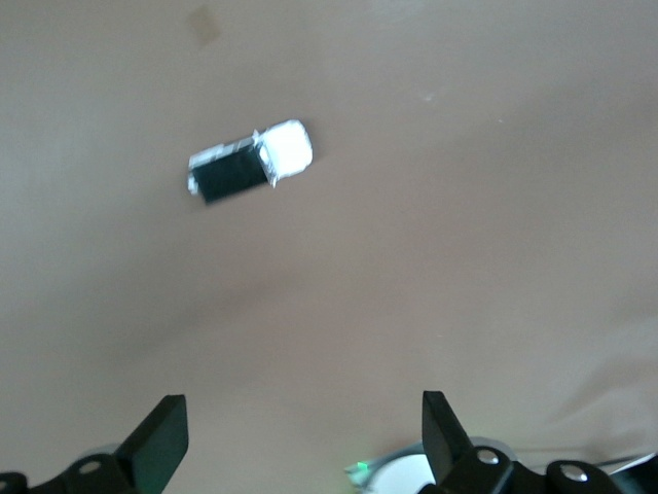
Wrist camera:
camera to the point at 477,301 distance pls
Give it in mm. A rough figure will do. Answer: 545
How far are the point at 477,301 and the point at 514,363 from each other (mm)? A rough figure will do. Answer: 134
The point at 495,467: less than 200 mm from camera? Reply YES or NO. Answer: YES.
